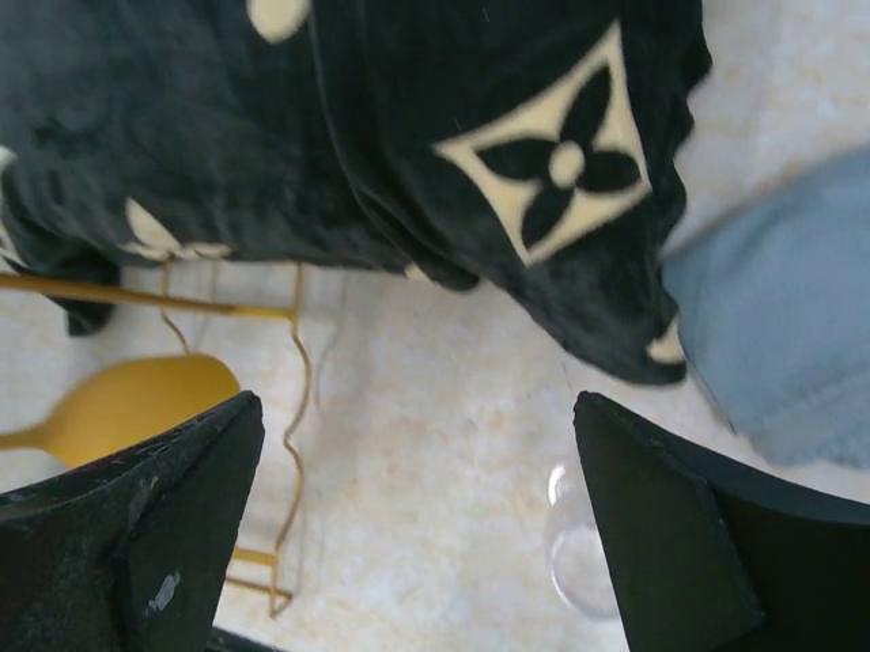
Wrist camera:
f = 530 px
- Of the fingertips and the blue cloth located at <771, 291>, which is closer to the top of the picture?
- the blue cloth located at <771, 291>
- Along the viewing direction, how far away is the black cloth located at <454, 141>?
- around 0.332 metres
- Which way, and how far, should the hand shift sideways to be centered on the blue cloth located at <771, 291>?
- right 0.268 metres
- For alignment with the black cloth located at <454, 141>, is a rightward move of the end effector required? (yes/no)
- yes
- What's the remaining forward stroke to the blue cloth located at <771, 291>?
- around 0.208 metres
